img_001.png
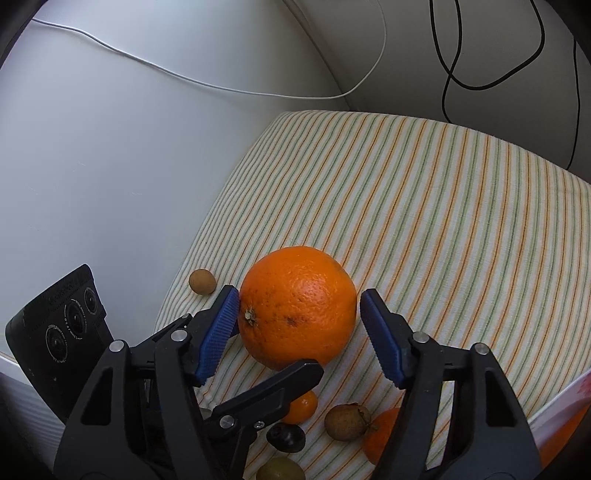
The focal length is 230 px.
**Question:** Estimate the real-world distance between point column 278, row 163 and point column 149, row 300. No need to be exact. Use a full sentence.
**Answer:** Taking depth into account, point column 278, row 163 and point column 149, row 300 are 8 inches apart.

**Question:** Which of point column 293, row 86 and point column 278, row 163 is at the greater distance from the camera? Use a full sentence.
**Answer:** When point column 293, row 86 and point column 278, row 163 are compared by camera distance, the farther is point column 293, row 86.

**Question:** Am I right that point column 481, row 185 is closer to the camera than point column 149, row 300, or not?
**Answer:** yep

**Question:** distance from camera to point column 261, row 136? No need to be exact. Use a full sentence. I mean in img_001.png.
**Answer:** The z-distance from the camera to point column 261, row 136 is 9 inches.

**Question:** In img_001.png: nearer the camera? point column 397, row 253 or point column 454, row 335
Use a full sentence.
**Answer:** Depth-wise, of point column 397, row 253 and point column 454, row 335, the nearer is point column 454, row 335.

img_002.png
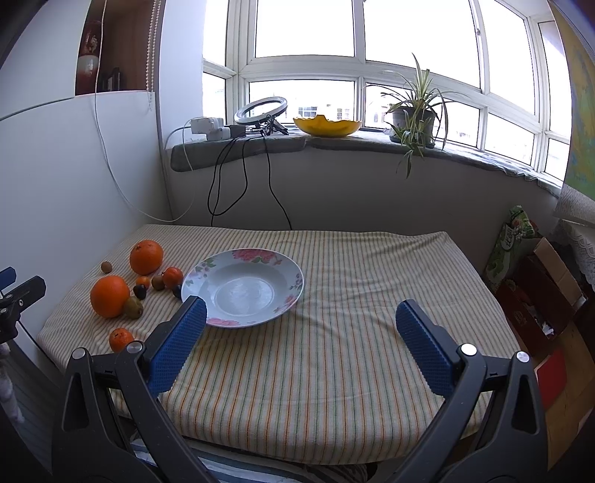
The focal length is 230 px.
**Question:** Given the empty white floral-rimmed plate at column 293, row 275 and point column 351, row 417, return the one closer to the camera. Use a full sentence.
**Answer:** Of the empty white floral-rimmed plate at column 293, row 275 and point column 351, row 417, the lower depth value goes to point column 351, row 417.

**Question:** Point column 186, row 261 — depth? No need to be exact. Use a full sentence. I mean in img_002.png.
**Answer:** From the lens, point column 186, row 261 is about 16 inches away.

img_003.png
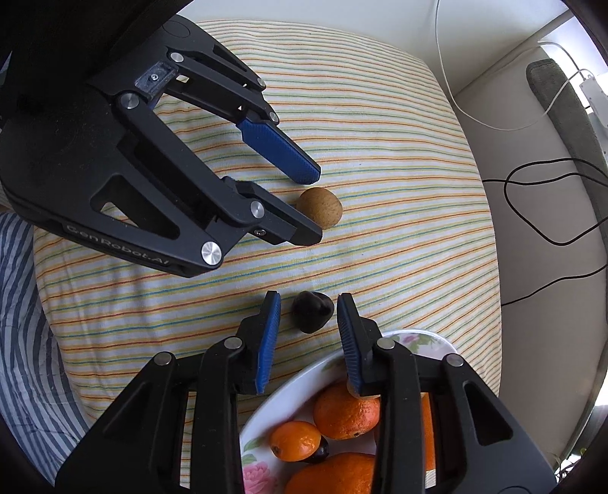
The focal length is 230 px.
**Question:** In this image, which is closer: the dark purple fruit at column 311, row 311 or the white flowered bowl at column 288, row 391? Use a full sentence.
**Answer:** Of the white flowered bowl at column 288, row 391 and the dark purple fruit at column 311, row 311, the one nearer the lens is the white flowered bowl.

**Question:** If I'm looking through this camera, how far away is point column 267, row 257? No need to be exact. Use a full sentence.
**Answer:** Measured from the camera, point column 267, row 257 is 5 inches away.

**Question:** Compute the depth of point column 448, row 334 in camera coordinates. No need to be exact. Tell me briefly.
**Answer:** The depth of point column 448, row 334 is 6 inches.

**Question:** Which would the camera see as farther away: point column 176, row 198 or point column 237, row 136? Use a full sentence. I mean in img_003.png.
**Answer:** Given point column 176, row 198 and point column 237, row 136, the farther one from the lens is point column 237, row 136.

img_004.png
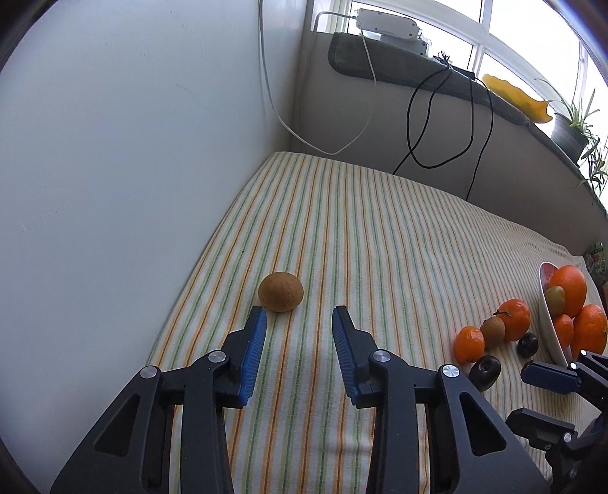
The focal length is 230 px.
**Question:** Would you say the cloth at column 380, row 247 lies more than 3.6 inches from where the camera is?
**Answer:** yep

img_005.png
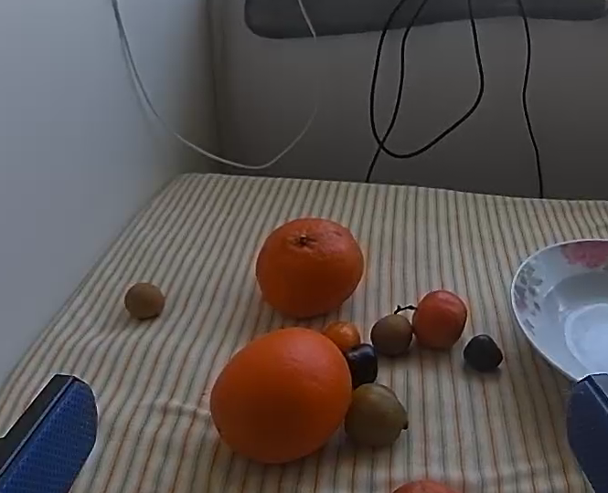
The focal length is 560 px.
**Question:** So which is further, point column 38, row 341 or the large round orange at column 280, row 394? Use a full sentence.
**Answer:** Between point column 38, row 341 and the large round orange at column 280, row 394, the object deeper in the scene is point column 38, row 341.

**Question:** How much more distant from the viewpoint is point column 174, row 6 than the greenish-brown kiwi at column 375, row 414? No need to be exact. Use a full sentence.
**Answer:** The depth of point column 174, row 6 minus the depth of the greenish-brown kiwi at column 375, row 414 comes out to 10 inches.

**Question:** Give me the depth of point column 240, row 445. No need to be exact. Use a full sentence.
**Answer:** The z-distance from the camera to point column 240, row 445 is 10 inches.

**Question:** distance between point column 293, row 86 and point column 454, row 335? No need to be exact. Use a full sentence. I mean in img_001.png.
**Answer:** The real-world distance between point column 293, row 86 and point column 454, row 335 is approximately 12 inches.

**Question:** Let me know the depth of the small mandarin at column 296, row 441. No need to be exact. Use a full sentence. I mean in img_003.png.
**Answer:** Seen from the camera, the small mandarin at column 296, row 441 lies at a depth of 3 inches.

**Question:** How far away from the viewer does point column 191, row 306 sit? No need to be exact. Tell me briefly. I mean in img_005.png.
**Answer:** Point column 191, row 306 is at a depth of 16 inches.

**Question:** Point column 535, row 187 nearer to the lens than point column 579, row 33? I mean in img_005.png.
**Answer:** nope

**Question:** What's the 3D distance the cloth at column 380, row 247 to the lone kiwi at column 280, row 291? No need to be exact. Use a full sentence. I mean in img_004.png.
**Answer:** From the cloth at column 380, row 247 to the lone kiwi at column 280, row 291 it is 4 inches.

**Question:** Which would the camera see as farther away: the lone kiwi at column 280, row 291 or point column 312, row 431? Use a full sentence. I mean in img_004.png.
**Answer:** Of the lone kiwi at column 280, row 291 and point column 312, row 431, the camera is farther from the lone kiwi at column 280, row 291.

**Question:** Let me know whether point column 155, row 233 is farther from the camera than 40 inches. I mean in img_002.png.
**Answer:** nope

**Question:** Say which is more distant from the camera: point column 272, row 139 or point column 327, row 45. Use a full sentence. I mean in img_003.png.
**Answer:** Of point column 272, row 139 and point column 327, row 45, the one sitting further away is point column 327, row 45.

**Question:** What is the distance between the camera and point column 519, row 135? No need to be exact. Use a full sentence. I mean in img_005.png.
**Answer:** The distance between the lens and point column 519, row 135 is 25 inches.

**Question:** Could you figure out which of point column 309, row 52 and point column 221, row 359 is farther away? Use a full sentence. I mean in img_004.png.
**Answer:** Of point column 309, row 52 and point column 221, row 359, the one farther from the camera is point column 309, row 52.

